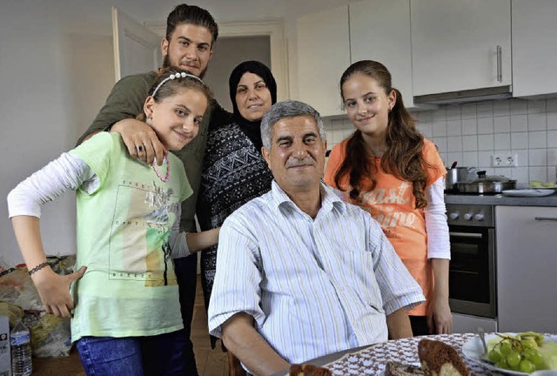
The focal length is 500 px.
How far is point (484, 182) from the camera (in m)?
2.969
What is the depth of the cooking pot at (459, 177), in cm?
317.2
